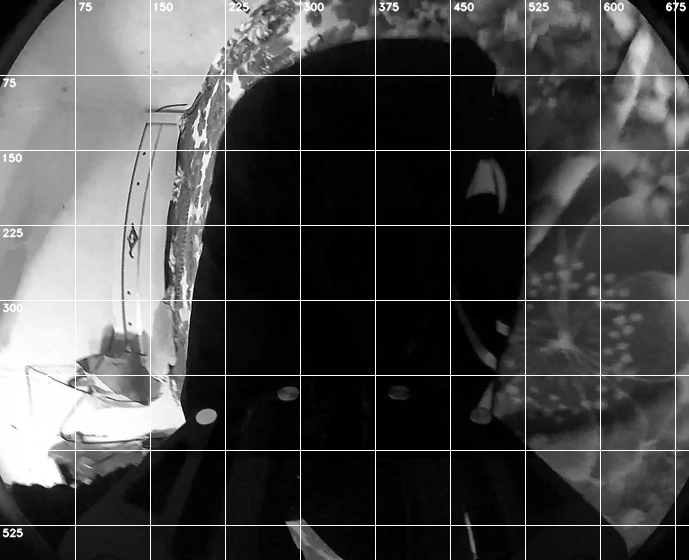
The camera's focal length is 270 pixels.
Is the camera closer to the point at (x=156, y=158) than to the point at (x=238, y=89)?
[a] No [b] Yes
[a] No
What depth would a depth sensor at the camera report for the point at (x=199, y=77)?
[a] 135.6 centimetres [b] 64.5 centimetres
[b] 64.5 centimetres
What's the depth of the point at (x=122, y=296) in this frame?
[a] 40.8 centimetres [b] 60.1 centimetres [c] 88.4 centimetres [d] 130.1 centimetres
[c] 88.4 centimetres
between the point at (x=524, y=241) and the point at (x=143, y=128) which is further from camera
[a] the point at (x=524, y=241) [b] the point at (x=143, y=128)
[b] the point at (x=143, y=128)
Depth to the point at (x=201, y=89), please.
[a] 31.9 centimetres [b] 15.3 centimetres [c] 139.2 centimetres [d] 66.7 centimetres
[d] 66.7 centimetres
